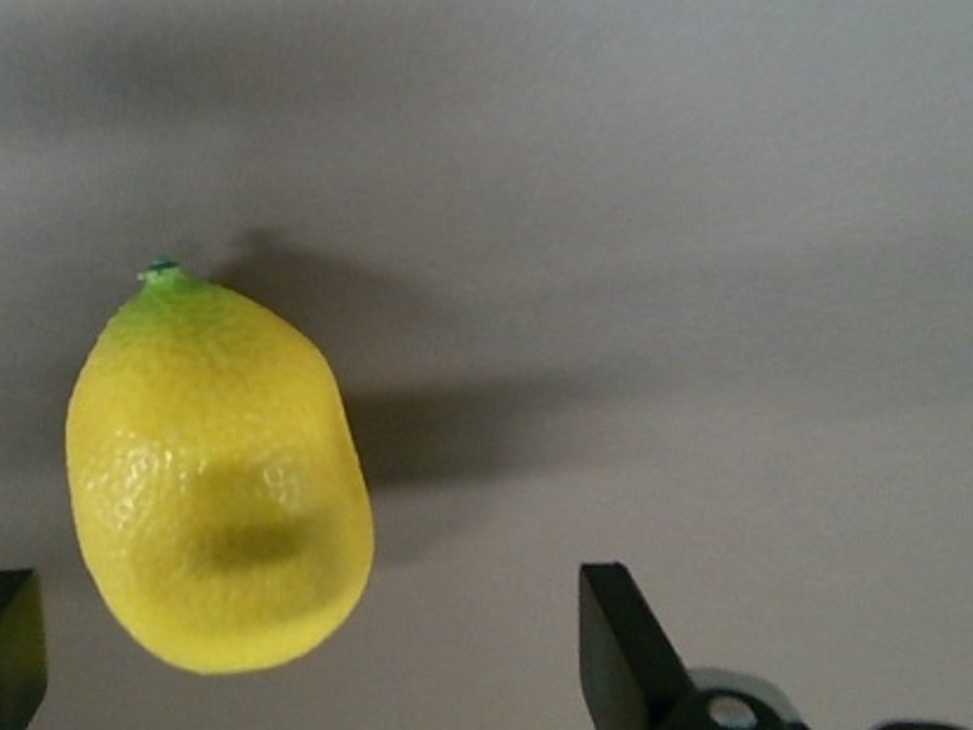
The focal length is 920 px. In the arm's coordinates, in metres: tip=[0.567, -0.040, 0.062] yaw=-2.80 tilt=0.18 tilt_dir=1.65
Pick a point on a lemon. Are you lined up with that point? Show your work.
Lemon: pixel (222, 519)
Where the gripper would land: (323, 515)
Error right in the image ≈ -0.019 m
Error up in the image ≈ 0.004 m
Image right, in the arm's axes = (cos(yaw), sin(yaw)) = (cos(-2.80), sin(-2.80)) = (-0.942, -0.335)
Image up, in the arm's axes = (-sin(yaw), cos(yaw)) = (0.335, -0.942)
Move = error right × image right + error up × image up = -0.019 × (-0.942, -0.335) + 0.004 × (0.335, -0.942) = (0.019, 0.003) m
Target = tip + move = (0.567, -0.040) + (0.019, 0.003) = (0.586, -0.037) m
Length of the move = √(0.019² + 0.003²) = 0.019 m
Lined up (within 0.02 m)? 0.019 < 0.02, so yes
